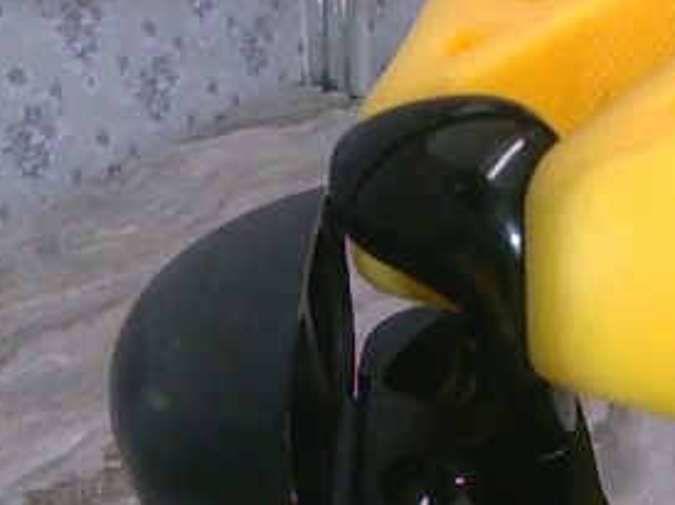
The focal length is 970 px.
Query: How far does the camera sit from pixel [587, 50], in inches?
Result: Somewhere near 3.1 inches.
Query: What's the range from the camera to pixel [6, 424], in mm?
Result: The camera is 478 millimetres from pixel [6, 424].
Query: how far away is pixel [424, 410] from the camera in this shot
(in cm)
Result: 7.9 centimetres, roughly.
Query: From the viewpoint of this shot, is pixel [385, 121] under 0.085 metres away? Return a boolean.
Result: true
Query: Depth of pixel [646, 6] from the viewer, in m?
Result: Close to 0.081 metres.
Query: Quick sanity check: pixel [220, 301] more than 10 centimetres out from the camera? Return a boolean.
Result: false
